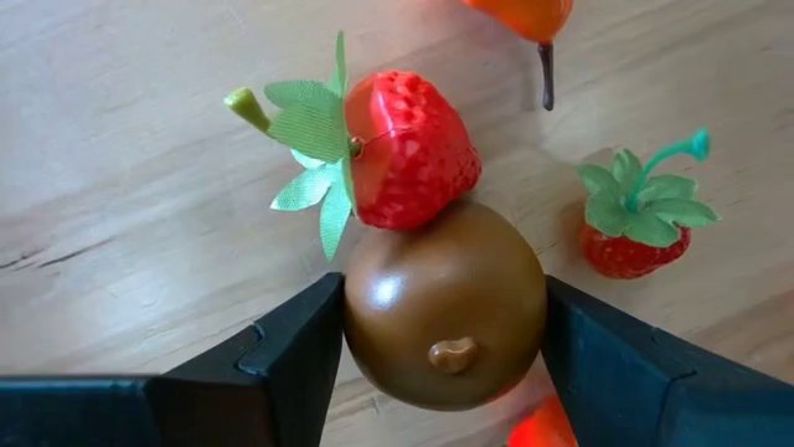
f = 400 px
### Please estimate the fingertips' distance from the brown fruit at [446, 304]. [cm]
3.0 centimetres

